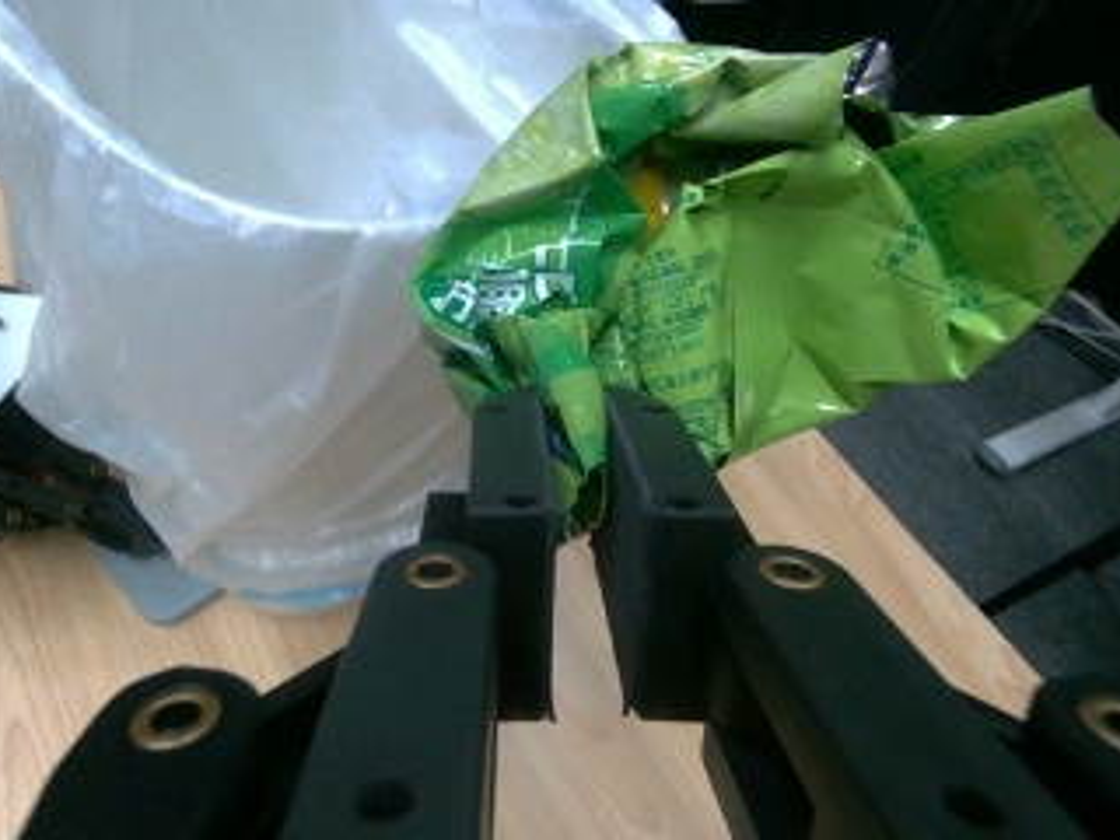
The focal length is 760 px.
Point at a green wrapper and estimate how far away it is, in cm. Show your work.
Location: (747, 246)
Edges: (710, 46), (853, 411)
Apparent size = sqrt((853 - 710)^2 + (411 - 46)^2) = 392 px
Real size ≈ 6.6 cm
Depth = focal length * real size / apparent size = 760 * 6.6 / 392 = 12.8 cm
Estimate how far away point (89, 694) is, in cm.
31.7
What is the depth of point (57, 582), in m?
0.343
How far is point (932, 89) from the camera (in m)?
1.315
